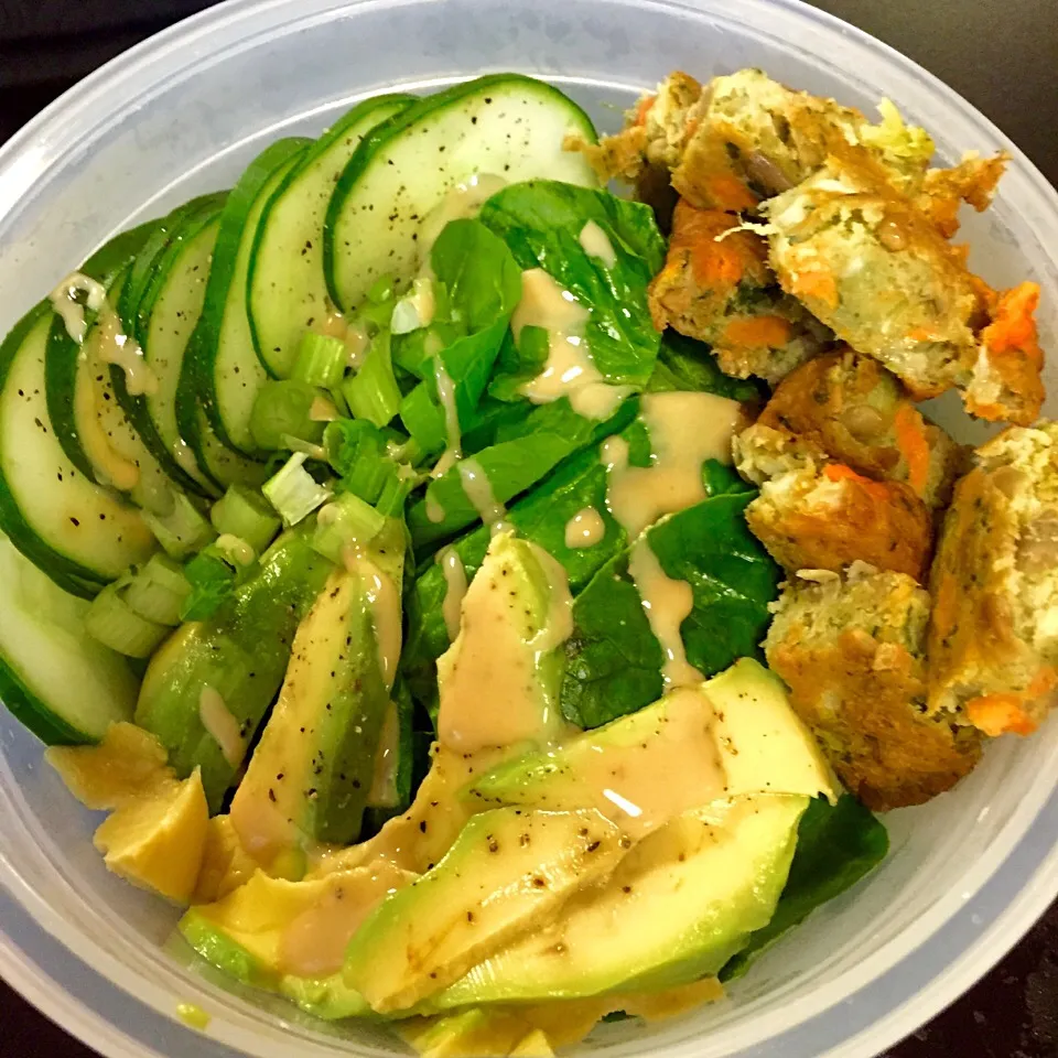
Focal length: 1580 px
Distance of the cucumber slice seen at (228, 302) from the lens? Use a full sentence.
The cucumber slice seen at (228, 302) sits 24.0 centimetres from the camera.
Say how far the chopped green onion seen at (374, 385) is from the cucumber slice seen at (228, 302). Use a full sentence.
Taking depth into account, the chopped green onion seen at (374, 385) and the cucumber slice seen at (228, 302) are 2.7 centimetres apart.
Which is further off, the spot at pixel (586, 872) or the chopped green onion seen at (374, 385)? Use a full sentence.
Between the spot at pixel (586, 872) and the chopped green onion seen at (374, 385), the more distant from the lens is the chopped green onion seen at (374, 385).
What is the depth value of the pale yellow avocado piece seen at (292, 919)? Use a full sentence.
The distance between the lens and the pale yellow avocado piece seen at (292, 919) is 22.3 centimetres.
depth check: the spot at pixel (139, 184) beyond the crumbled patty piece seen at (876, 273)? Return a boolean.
True
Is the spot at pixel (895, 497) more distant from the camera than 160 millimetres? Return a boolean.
True
